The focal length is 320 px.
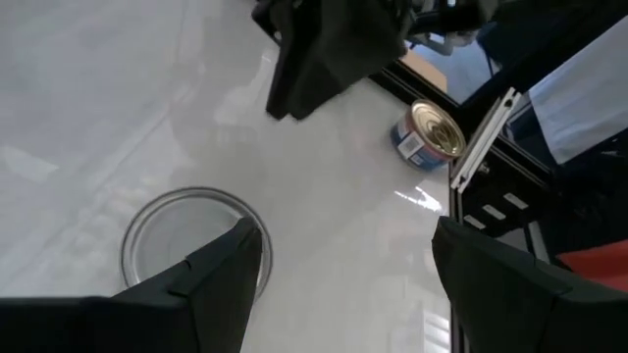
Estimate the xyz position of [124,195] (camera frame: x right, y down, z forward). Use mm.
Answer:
(-129, 11, 212)

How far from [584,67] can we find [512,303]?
2708 mm

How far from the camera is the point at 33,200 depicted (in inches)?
7.30

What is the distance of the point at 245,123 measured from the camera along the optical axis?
0.974ft

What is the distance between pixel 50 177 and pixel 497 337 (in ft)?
0.800

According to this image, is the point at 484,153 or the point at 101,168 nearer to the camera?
the point at 101,168

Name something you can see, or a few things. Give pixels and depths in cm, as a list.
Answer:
- can [428, 138]: 36.0 cm

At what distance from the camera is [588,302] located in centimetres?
5.3

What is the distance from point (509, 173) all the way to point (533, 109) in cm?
227.6

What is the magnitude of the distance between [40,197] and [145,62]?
0.145 metres

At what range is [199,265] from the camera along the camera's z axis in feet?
0.233

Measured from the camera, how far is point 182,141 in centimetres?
25.4

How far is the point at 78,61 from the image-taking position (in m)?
0.246

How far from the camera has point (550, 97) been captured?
86.63 inches

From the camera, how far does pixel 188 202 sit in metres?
0.227

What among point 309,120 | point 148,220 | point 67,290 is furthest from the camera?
point 309,120

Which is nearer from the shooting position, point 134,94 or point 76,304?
point 76,304

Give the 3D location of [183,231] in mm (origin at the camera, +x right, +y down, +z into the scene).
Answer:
(-90, 36, 216)
